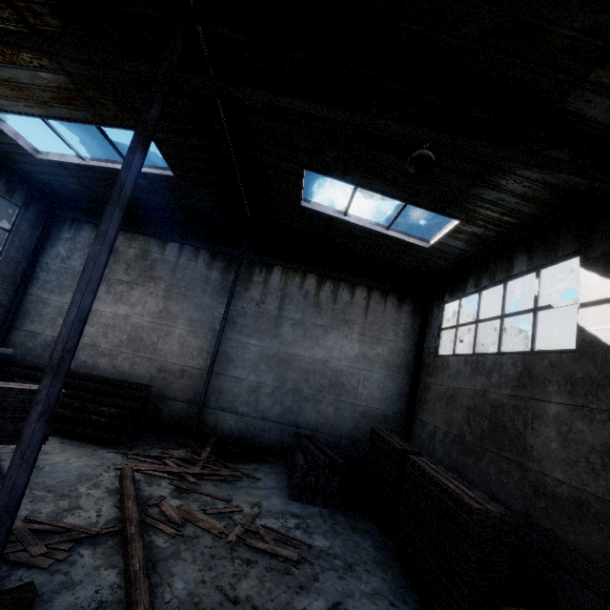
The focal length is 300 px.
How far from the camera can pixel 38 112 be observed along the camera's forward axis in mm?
7816

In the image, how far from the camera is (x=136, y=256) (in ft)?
40.8

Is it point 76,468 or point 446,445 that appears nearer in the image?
point 76,468

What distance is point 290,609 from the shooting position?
14.8 feet

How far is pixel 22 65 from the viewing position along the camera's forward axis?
6.47 metres

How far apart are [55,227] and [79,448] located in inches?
361

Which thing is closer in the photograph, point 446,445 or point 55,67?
point 55,67

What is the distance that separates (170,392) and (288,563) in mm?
7854

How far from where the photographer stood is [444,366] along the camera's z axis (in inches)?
405

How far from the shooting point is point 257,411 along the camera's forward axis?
11617 millimetres

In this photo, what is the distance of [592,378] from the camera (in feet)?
17.3

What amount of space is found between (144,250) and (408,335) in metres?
11.4

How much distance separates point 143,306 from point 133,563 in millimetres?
9393

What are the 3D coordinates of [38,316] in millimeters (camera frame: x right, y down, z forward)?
(-10311, 461, 11805)

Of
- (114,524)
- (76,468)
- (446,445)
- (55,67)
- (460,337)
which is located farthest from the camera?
(460,337)

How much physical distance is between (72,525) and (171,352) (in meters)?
7.10

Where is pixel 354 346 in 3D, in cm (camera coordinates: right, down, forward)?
(197, 167, 1227)

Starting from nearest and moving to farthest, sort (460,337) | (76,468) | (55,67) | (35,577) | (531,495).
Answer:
(35,577) → (531,495) → (55,67) → (76,468) → (460,337)

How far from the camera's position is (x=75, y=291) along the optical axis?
12.9 ft

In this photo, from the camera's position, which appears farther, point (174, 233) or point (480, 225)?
point (174, 233)

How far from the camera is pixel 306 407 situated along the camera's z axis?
11.7 metres

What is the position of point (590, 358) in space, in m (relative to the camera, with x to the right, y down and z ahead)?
(5.03, 0.95, 5.38)

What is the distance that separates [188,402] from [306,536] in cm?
680
